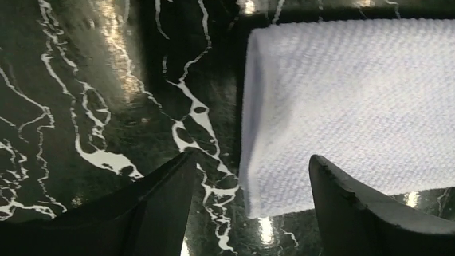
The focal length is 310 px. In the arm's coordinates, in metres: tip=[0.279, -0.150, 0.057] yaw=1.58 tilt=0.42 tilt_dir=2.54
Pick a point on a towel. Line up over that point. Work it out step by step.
Towel: at (401, 100)
Spot straight below the gripper: (233, 114)
Error right in the picture ≈ 0.103 m
Error up in the picture ≈ 0.008 m
Picture right, in the arm's axes = (cos(yaw), sin(yaw)) = (cos(1.58), sin(1.58)) = (-0.009, 1.000)
Picture up, in the arm's axes = (-sin(yaw), cos(yaw)) = (-1.000, -0.009)
Move = error right × picture right + error up × picture up = 0.103 × (-0.009, 1.000) + 0.008 × (-1.000, -0.009) = (-0.009, 0.103) m
New position = tip + move = (0.279, -0.150) + (-0.009, 0.103) = (0.270, -0.047) m
Length of the move = √((-0.009)² + 0.103²) = 0.103 m
Lined up before moving (within 0.02 m)? 0.103 ≥ 0.02, so no
